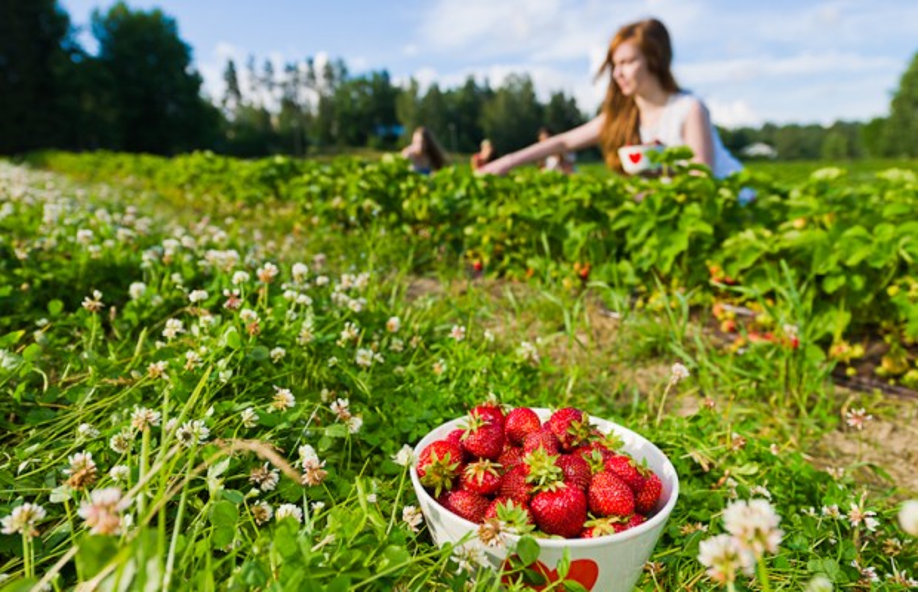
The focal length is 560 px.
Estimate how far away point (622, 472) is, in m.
0.346
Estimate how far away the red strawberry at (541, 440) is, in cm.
36.4
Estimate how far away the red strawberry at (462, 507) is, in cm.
33.0
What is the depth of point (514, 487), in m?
0.336
